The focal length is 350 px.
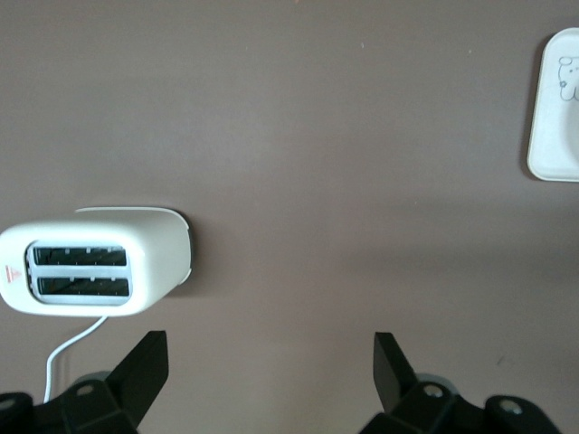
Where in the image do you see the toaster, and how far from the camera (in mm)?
(95, 269), 467 mm

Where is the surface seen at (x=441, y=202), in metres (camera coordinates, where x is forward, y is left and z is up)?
(0.569, -0.243, 0.029)

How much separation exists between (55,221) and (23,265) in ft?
0.226

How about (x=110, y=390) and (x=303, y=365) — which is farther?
(x=303, y=365)

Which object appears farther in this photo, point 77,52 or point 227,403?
point 227,403

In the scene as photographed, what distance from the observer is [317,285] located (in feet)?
1.976

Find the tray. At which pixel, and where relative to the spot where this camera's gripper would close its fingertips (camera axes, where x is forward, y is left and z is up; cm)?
[550,136], offset (37.3, -41.0, 19.4)

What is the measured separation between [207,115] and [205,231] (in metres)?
0.195

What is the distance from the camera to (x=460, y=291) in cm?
58.7

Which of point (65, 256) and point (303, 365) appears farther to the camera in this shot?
point (303, 365)

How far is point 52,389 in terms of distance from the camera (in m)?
0.664

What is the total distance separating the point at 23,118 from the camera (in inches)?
23.47

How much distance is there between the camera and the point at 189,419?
0.655 m

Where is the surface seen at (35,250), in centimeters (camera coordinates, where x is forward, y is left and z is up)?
(46.3, 34.2, -4.0)

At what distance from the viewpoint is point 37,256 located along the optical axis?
466mm

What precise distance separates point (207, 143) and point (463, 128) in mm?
413

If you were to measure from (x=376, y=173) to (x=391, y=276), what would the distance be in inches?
6.89

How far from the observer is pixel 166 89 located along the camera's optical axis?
1.882 ft

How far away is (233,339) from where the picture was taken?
626mm
